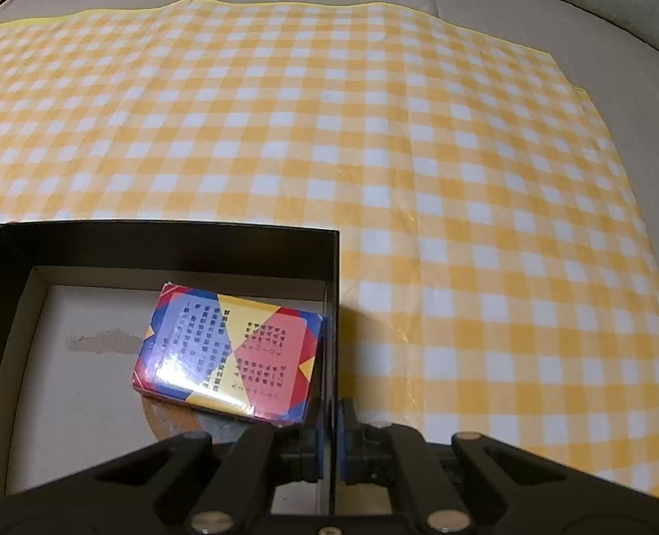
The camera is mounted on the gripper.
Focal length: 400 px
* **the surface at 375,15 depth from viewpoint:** 0.427 metres
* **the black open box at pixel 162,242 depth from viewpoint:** 0.192 metres
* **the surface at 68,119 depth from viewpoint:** 0.327 metres
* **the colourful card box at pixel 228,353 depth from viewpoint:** 0.192 metres
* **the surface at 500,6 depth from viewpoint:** 0.543 metres
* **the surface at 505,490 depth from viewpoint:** 0.057 metres
